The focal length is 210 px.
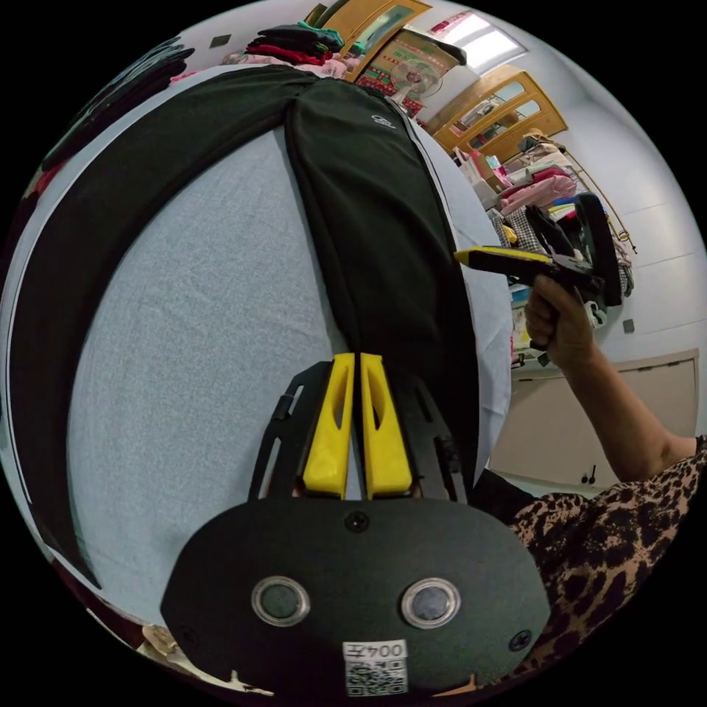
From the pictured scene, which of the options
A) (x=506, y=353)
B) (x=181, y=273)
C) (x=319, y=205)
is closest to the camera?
(x=181, y=273)

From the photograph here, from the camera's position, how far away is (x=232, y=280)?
0.159 meters

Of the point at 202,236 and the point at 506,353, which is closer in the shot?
the point at 202,236

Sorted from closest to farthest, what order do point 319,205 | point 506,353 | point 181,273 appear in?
1. point 181,273
2. point 319,205
3. point 506,353

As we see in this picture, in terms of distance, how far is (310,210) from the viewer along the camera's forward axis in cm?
19.0

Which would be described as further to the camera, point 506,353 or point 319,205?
point 506,353

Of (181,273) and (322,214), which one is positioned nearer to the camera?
(181,273)

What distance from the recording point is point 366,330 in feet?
0.672

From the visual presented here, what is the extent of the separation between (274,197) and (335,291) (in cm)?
13.5

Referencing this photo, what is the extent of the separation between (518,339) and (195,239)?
198.6cm

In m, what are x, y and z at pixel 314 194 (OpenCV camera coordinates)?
(-0.047, -0.185, 0.186)

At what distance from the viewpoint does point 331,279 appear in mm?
195

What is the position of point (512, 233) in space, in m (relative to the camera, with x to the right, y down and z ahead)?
(1.062, -0.871, 1.026)

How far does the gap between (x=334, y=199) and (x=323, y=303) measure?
0.120 metres

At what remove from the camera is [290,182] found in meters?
0.188

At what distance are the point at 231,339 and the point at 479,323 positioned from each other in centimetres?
35.1

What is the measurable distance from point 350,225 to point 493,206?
2.594 meters

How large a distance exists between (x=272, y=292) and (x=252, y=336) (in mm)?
45

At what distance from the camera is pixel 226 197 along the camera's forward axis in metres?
0.153

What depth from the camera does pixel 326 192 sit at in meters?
0.183

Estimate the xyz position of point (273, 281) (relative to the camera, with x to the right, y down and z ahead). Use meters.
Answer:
(-0.077, -0.073, 0.177)

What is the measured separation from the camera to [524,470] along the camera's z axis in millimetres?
1659

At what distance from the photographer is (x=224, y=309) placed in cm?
15.5
